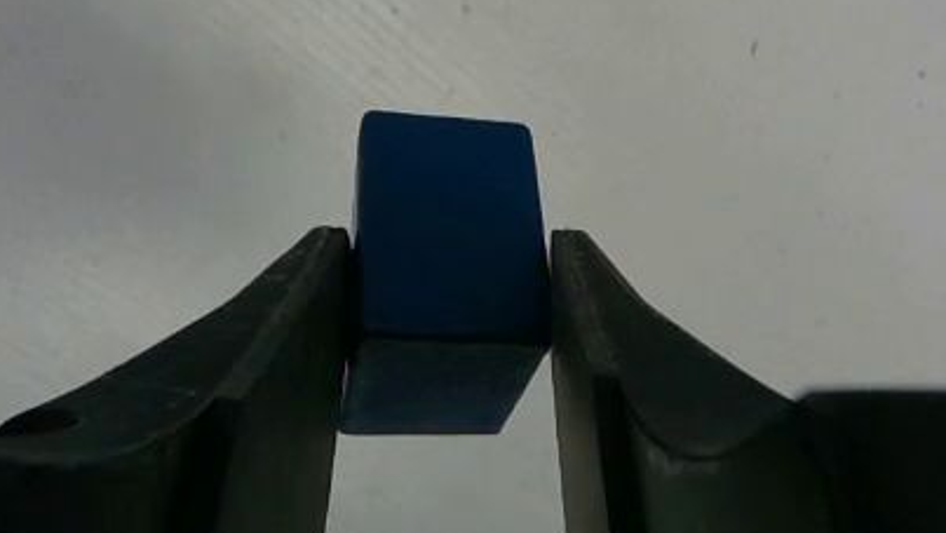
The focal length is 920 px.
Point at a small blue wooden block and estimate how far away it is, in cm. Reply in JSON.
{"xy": [454, 271], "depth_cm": 14.0}
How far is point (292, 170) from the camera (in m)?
0.26
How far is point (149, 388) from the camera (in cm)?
8.4
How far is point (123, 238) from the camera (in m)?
0.25
